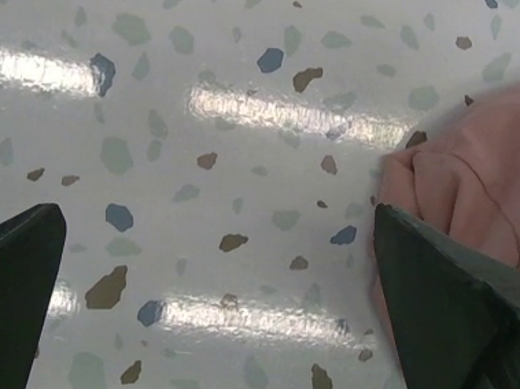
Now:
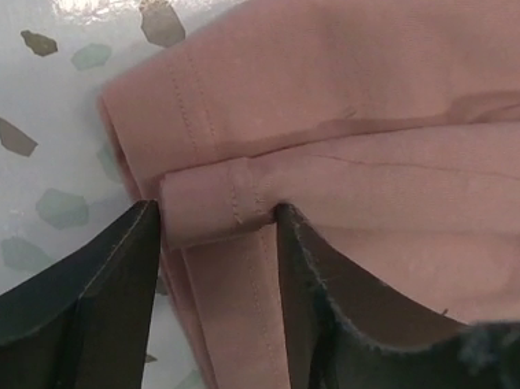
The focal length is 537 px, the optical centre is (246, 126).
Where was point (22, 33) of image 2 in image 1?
[465, 96]
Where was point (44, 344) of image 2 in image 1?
on the gripper
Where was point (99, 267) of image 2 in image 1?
on the gripper
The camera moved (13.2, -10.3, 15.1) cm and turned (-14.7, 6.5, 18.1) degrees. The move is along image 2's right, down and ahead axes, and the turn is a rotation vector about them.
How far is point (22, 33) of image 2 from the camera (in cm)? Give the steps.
In image 1: (465, 96)
Lens distortion: small
Corrected for the turn = (465, 96) rotated by (14.7, -6.5, -18.1) degrees = (367, -102)
Disparity in x = 367 - 22 = 345 px
Pixels from centre = 367 - 246 = 121 px
Depth = (focal length * move right - pixels from centre * move ahead) / disparity = (537 * 13.2 - 121 * 15.1) / 345 = (7088.4 - 1827.1) / 345 = 5261.3 / 345 = 15.3 cm
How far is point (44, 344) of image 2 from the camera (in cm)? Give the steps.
In image 1: it moves with the camera, so can't triangulate
Estimated depth: about 6.1 cm
